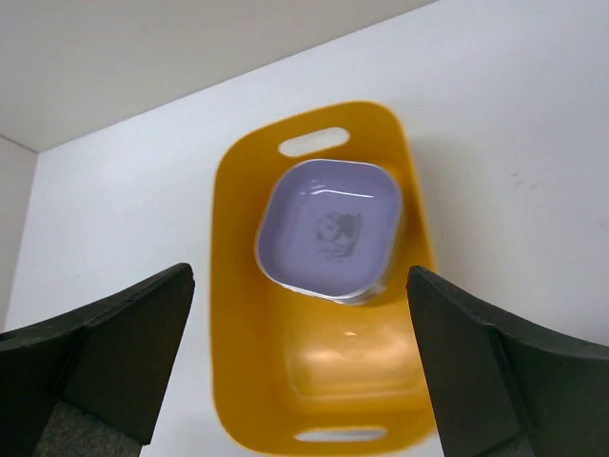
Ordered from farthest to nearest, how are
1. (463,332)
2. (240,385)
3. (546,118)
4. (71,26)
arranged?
(71,26) > (546,118) > (240,385) > (463,332)

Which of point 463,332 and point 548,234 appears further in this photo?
point 548,234

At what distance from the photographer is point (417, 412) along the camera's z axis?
34.9cm

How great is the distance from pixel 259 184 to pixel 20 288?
50.1 cm

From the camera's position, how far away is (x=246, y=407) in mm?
350

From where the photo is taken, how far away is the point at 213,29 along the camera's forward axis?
52.4 centimetres

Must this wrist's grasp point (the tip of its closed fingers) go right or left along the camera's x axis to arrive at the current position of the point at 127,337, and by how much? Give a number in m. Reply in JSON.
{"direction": "left", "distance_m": 0.043}

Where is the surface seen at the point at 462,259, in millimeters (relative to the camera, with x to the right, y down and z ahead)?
(161, 36, 399)

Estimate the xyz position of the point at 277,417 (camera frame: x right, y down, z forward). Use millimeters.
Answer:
(-35, 190, 368)

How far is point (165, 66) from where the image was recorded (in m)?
0.574

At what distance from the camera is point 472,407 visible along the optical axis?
89 millimetres

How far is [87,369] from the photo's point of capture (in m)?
0.081

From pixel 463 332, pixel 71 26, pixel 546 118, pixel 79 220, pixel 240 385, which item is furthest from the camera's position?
pixel 79 220

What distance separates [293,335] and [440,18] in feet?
1.515

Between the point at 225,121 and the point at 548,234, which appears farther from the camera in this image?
the point at 225,121

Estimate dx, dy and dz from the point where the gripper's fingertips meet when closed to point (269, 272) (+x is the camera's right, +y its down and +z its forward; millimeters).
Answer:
(-39, 30, 241)

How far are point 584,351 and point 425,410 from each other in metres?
0.315

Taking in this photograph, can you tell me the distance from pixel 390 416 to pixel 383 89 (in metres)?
0.396

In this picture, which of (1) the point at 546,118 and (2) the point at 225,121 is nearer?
(1) the point at 546,118

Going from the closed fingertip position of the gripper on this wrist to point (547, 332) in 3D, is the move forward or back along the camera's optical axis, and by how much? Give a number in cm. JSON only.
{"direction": "back", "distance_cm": 6.7}

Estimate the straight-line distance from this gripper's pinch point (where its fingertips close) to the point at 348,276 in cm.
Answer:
24.7

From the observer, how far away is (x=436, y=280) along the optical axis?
0.121m

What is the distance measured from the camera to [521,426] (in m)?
0.068

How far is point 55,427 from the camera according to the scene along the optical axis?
0.237ft

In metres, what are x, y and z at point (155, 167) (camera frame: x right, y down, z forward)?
(-0.257, -0.096, 0.609)

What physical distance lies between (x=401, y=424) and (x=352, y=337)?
0.109 m

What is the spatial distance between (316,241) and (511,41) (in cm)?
34.7
